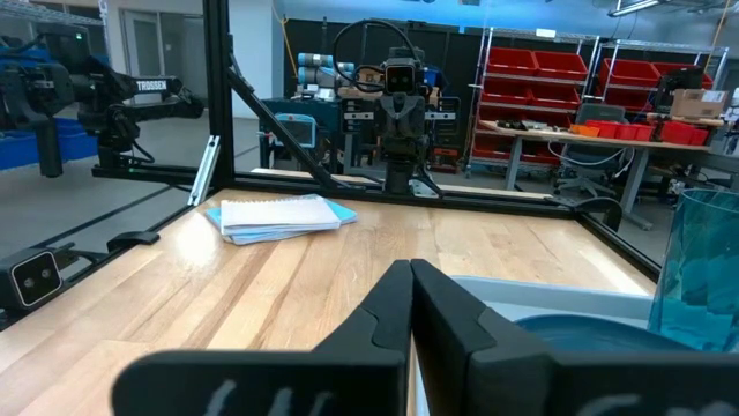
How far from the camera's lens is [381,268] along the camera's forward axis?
0.49m

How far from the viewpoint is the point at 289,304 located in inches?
15.87

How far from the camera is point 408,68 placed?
0.57 metres

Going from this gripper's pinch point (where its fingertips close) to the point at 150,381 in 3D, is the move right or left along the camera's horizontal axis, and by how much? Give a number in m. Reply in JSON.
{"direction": "left", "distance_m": 0.031}

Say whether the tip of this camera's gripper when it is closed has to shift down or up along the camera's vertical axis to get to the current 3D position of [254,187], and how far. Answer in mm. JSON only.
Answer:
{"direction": "up", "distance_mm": 62}

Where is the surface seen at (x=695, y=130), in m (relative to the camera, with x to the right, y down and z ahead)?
(2.552, -0.622, 2.894)

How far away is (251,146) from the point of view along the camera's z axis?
11.130 ft

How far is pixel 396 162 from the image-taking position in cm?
74.1

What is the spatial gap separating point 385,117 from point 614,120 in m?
3.57

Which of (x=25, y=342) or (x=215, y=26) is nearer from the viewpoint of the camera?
(x=25, y=342)

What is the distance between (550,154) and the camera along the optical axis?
3.71 meters

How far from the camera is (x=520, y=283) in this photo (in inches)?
16.79

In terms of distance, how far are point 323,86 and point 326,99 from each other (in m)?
0.11

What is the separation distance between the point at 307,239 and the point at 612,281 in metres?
0.43

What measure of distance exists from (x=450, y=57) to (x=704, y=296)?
386.6 centimetres

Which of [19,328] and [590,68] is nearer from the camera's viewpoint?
[19,328]

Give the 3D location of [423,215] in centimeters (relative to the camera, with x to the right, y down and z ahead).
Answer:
(9.8, 1.2, 70.4)

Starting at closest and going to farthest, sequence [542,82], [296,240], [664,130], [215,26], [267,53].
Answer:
[296,240] → [215,26] → [664,130] → [542,82] → [267,53]

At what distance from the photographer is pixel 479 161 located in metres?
3.76

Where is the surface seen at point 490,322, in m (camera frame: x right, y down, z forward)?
(0.021, 0.020, 0.066)

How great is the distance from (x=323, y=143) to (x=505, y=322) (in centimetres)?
294.4

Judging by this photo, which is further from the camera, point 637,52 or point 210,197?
point 637,52

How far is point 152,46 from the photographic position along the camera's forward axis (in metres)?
4.58

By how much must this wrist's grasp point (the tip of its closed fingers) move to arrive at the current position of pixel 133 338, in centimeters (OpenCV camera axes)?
(-22.5, 9.8, 22.4)

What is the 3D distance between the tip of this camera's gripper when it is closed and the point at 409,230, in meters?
0.52

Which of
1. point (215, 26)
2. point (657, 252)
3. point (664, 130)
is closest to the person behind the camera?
point (215, 26)

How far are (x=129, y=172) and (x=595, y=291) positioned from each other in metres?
0.85
